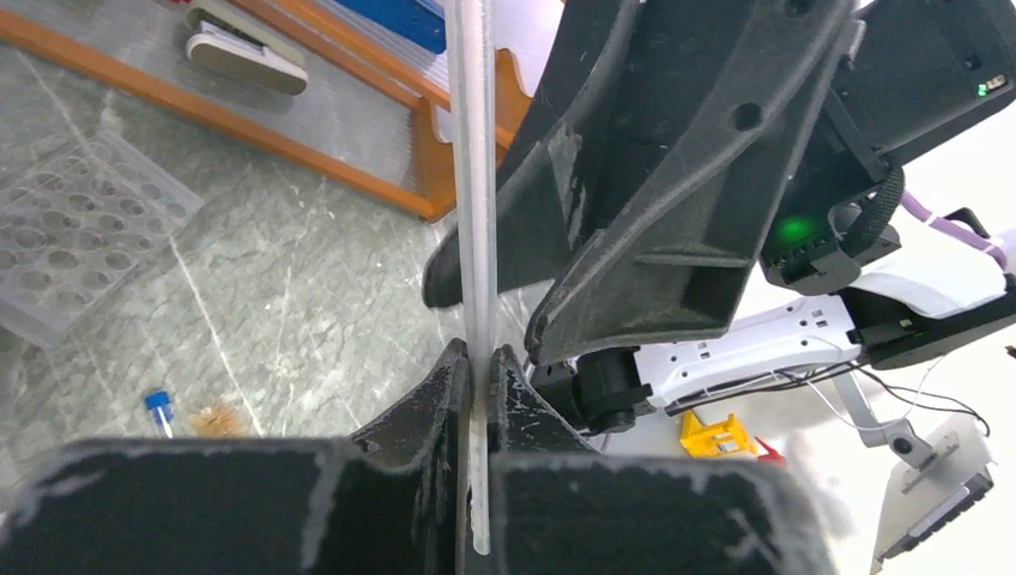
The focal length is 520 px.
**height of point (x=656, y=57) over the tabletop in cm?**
35.7 centimeters

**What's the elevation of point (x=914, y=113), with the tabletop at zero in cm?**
41.4 centimeters

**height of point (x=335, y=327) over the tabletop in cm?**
0.0 centimeters

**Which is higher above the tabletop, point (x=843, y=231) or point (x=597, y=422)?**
point (x=843, y=231)

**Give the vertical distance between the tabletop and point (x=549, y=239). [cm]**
30.8 centimeters

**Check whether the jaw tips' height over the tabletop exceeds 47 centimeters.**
nope

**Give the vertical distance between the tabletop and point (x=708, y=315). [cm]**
33.9 centimeters

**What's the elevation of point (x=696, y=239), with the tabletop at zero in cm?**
34.7 centimeters

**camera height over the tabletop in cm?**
38.8 centimeters

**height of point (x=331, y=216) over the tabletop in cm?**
0.0 centimeters

